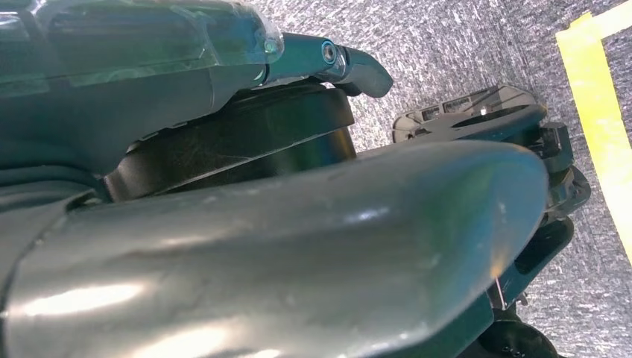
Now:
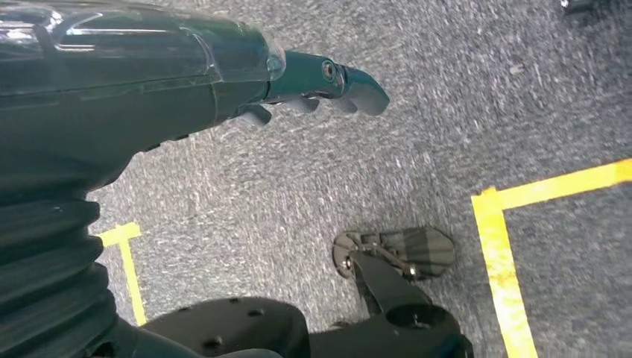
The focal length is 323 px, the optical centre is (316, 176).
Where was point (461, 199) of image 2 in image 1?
[542, 41]
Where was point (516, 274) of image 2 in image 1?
[621, 116]
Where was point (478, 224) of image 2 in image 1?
[567, 66]
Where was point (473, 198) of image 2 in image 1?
[559, 34]
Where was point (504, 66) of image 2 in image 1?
out of view
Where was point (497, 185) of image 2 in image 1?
[593, 8]
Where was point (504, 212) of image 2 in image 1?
[604, 41]
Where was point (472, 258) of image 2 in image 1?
[559, 110]
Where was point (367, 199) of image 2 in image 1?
[424, 71]
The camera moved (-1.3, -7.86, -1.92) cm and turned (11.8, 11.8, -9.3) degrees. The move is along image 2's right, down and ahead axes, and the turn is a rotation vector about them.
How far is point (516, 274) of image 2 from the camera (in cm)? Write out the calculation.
Match in image 1: (621, 116)
Lens distortion: small
Corrected for the turn = (621, 116) rotated by (-11.8, -11.8, 9.3) degrees = (514, 225)
Parallax in y = 225 - 274 = -49 px
Pixels from centre = 225 - 176 = 49 px
Depth = (focal length × move down - pixels from centre × move ahead) / parallax = (323 × (-7.86) - 49 × (-1.92)) / (-49) = (-2538.78 - (-94.08)) / (-49) = -2444.7 / (-49) = 49.9 cm
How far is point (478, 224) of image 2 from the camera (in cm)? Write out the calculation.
Match in image 1: (567, 66)
Lens distortion: small
Corrected for the turn = (567, 66) rotated by (-11.8, -11.8, 9.3) degrees = (475, 175)
Parallax in y = 175 - 224 = -49 px
Pixels from centre = 175 - 176 = -1 px
Depth = (focal length × move down - pixels from centre × move ahead) / parallax = (323 × (-7.86) - (-1) × (-1.92)) / (-49) = (-2538.78 - 1.92) / (-49) = -2540.7 / (-49) = 51.9 cm
